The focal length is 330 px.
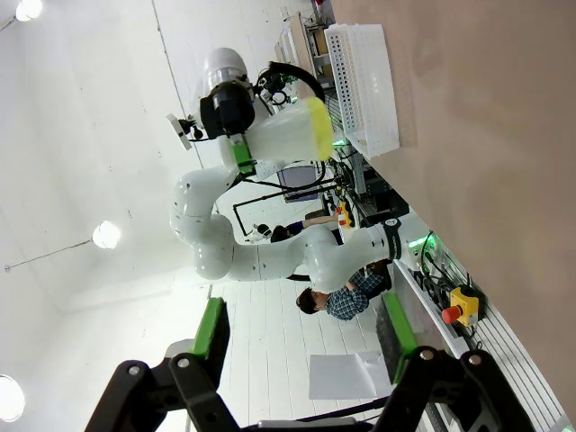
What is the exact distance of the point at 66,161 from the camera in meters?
3.806

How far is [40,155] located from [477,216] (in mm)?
5100

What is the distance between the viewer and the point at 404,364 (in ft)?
0.373

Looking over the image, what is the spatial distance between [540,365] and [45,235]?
5.046m

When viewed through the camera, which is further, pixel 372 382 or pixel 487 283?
pixel 372 382

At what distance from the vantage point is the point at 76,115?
3.597 m

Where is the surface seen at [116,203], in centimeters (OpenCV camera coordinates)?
(-253.1, -25.5, 433.5)

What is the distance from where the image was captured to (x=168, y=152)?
13.844ft

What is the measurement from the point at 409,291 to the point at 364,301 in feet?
6.007

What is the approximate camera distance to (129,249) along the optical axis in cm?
472.6

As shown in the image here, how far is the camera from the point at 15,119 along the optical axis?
3124mm

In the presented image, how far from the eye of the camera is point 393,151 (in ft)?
2.366

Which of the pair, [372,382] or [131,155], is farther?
[131,155]

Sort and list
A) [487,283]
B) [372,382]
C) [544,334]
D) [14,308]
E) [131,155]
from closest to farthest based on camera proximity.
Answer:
[544,334] < [487,283] < [372,382] < [14,308] < [131,155]

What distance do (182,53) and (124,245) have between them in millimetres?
2969

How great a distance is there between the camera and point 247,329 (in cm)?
312.8

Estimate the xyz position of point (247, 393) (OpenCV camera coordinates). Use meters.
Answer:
(-0.353, 1.440, 2.457)

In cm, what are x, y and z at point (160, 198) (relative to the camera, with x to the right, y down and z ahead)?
(-186.8, -33.1, 449.7)

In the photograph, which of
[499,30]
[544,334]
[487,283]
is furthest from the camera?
[487,283]

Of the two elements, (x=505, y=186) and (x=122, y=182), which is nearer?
(x=505, y=186)

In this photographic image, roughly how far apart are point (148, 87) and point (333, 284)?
154.94 inches

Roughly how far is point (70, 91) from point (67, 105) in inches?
8.00

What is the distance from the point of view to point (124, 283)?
13.408 ft
